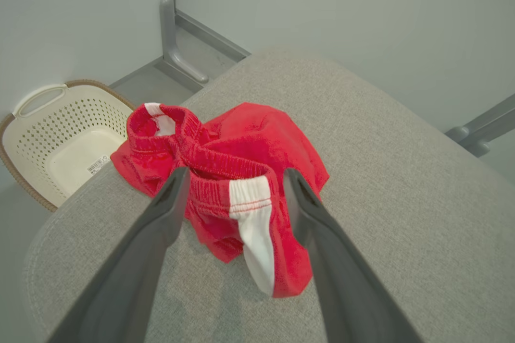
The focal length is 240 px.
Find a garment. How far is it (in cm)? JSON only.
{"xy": [238, 149], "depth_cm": 16.9}
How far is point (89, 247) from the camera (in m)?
0.206
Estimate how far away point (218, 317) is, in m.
0.190
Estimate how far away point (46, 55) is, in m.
0.443
